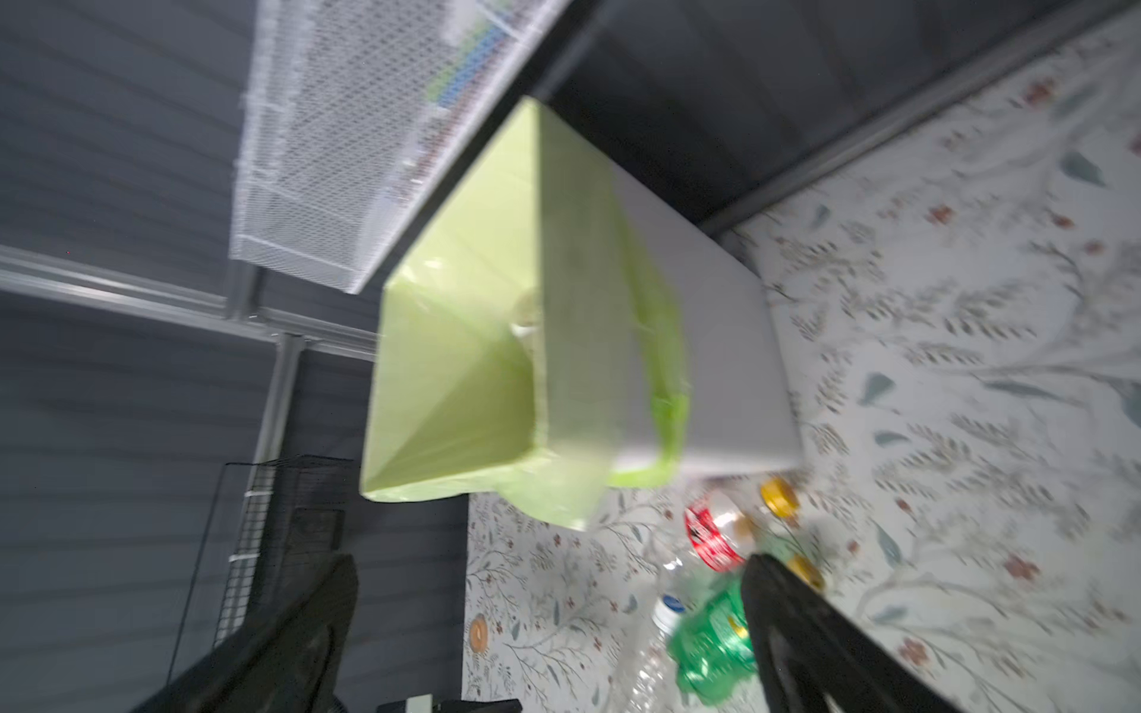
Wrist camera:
Q: Can the hand, opened 0.13m, get around the bin? Yes or no?
A: No
Q: What's the span of the bin along its longest direction?
A: 0.417m
